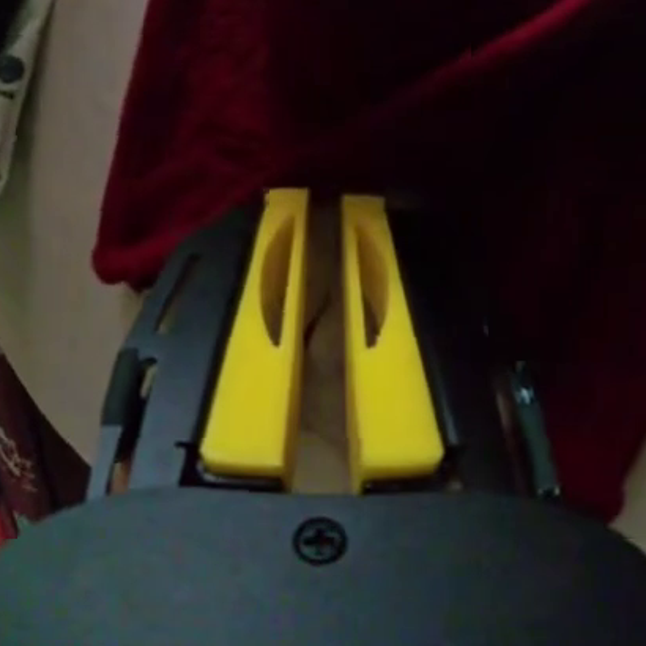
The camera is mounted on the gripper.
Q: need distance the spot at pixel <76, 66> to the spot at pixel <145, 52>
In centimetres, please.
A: It's about 11.8 cm.
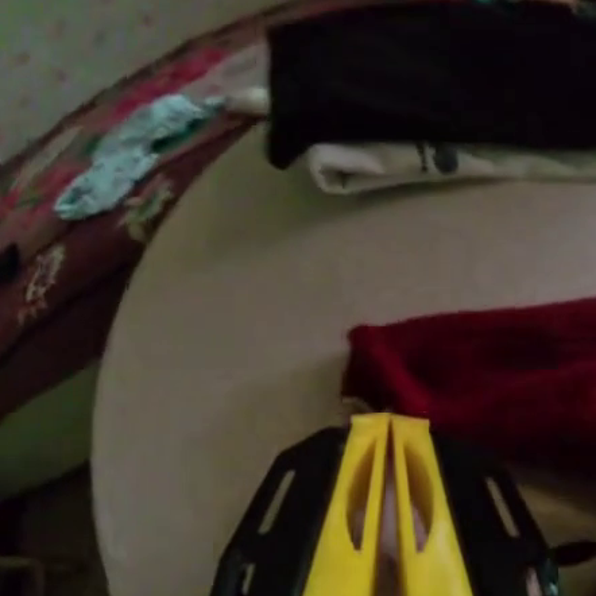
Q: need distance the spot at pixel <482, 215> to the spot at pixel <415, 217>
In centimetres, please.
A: It's about 5.4 cm.
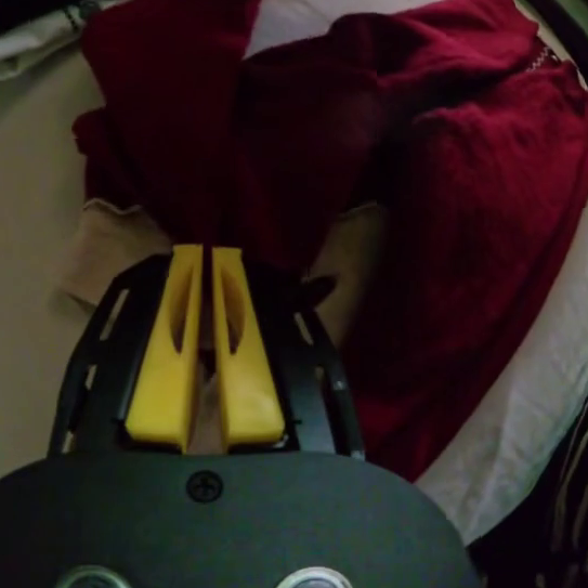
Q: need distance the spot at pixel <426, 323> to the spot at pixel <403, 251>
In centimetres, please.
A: It's about 4.1 cm.
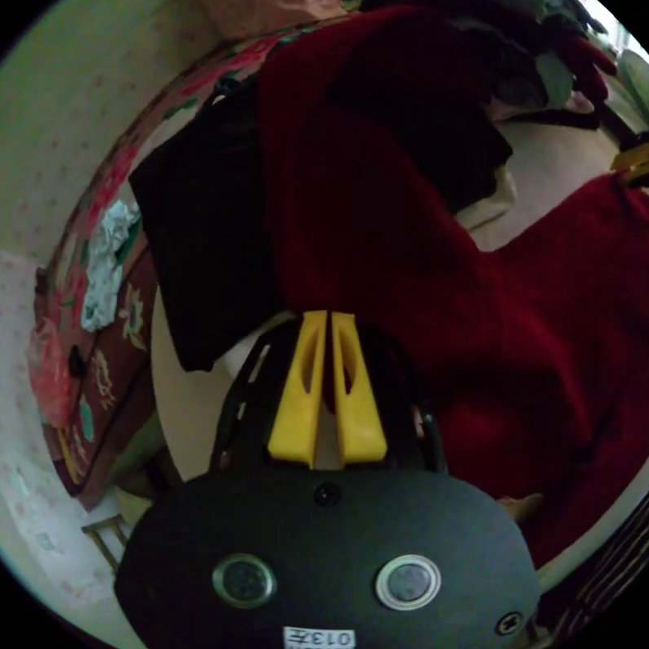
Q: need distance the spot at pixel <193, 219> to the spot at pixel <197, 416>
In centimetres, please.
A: It's about 23.5 cm.
